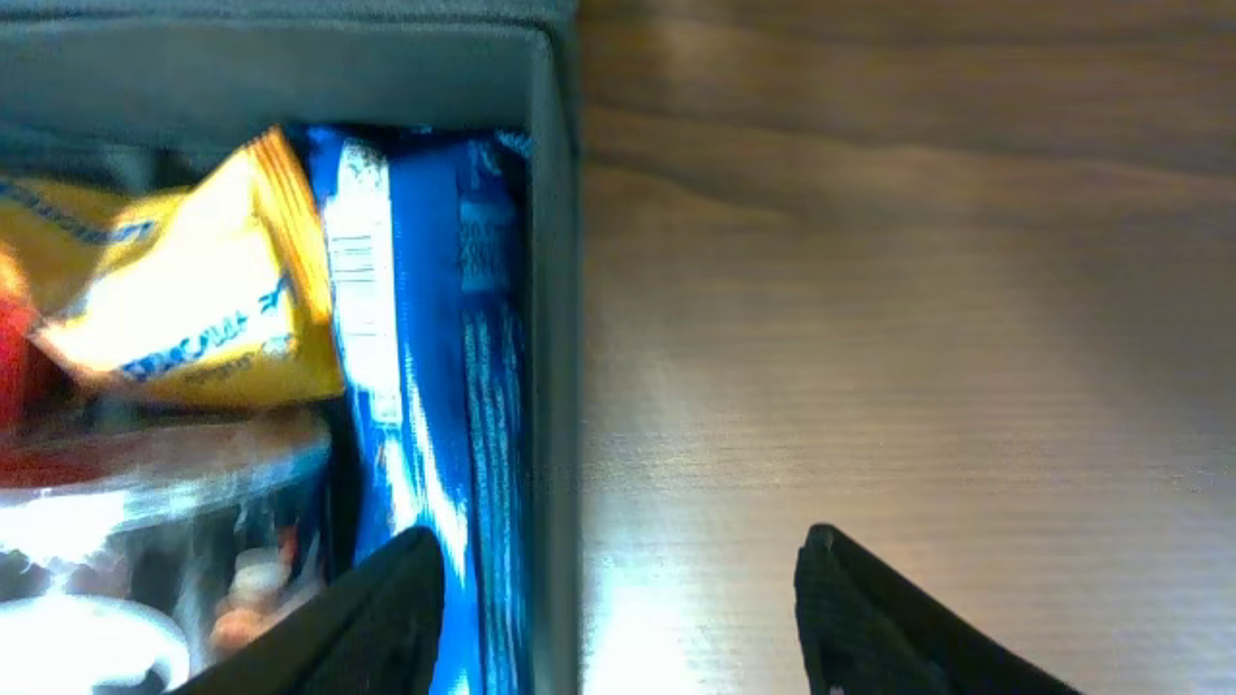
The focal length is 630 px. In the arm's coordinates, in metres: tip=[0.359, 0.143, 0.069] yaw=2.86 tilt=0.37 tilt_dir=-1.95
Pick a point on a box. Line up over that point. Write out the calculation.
Box: pixel (147, 80)
Where the gripper would land: (601, 454)
Gap right in the picture ~ -0.095 m
Gap up in the picture ~ 0.087 m
Picture right, in the arm's axes = (cos(yaw), sin(yaw)) = (cos(2.86), sin(2.86)) = (-0.961, 0.278)
Picture up, in the arm's axes = (-sin(yaw), cos(yaw)) = (-0.278, -0.961)
Move = gap right * picture right + gap up * picture up = -0.095 * (-0.961, 0.278) + 0.087 * (-0.278, -0.961) = (0.067, -0.110) m
Goal = tip + move = (0.359, 0.143) + (0.067, -0.110) = (0.426, 0.033) m
Distance to move = sqrt(0.067**2 + (-0.110)**2) = 0.129 m
Already lined up (within 0.02 m)? 0.129 >= 0.02, so no
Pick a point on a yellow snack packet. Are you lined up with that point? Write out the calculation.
Yellow snack packet: pixel (178, 282)
Where the gripper would land: (601, 454)
Gap right in the picture ~ -0.085 m
Gap up in the picture ~ 0.045 m
Picture right, in the arm's axes = (cos(yaw), sin(yaw)) = (cos(2.86), sin(2.86)) = (-0.961, 0.278)
Picture up, in the arm's axes = (-sin(yaw), cos(yaw)) = (-0.278, -0.961)
Move = gap right * picture right + gap up * picture up = -0.085 * (-0.961, 0.278) + 0.045 * (-0.278, -0.961) = (0.069, -0.067) m
Goal = tip + move = (0.359, 0.143) + (0.069, -0.067) = (0.428, 0.076) m
Distance to move = sqrt(0.069**2 + (-0.067)**2) = 0.096 m
Lined up (within 0.02 m)? 0.096 >= 0.02, so no
